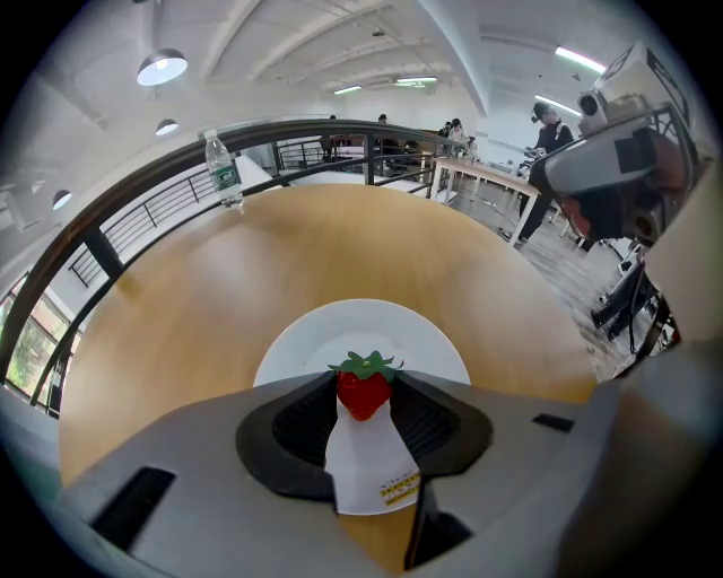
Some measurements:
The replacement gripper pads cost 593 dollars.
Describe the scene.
A gripper holds a red strawberry above a white plate on a round wooden table. A clear bottle with a green label stands near the table's far edge, beside a dark railing. Behind it is a bright white room with people, another table and ceiling lights.

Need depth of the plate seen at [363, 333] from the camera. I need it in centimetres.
13.8 cm or so.

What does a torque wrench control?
How tightly a fastener is turned

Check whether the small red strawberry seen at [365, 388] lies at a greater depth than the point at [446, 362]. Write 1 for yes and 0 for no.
0

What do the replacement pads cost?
The replacement gripper pads cost 593 dollars.

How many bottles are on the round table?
Just one

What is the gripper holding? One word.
Strawberry

